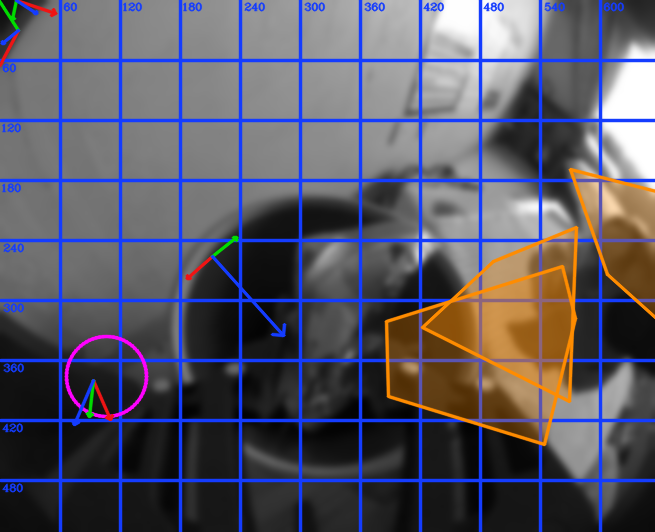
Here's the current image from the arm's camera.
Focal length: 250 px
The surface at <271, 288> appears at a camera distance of 31.1 cm.
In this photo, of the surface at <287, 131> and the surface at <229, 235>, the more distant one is the surface at <287, 131>.
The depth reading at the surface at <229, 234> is 21.6 cm.
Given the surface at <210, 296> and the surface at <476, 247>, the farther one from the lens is the surface at <476, 247>.
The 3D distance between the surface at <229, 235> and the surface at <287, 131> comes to 28.7 cm.
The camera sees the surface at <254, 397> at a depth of 6.7 cm.
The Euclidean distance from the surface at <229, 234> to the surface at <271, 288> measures 11.4 cm.
